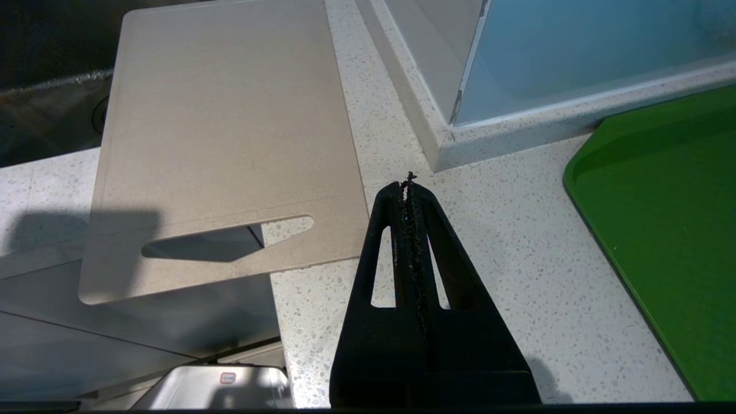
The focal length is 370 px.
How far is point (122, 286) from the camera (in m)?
0.31
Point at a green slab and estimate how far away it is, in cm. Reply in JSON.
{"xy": [667, 218], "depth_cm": 33.6}
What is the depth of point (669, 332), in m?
0.28
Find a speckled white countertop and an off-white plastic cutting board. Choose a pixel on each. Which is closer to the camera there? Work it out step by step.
Speckled white countertop: pixel (505, 241), depth ≈ 32.8 cm
Off-white plastic cutting board: pixel (230, 133), depth ≈ 39.7 cm
Comparison: 32.8 < 39.7
Closer: speckled white countertop
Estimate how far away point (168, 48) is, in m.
0.47
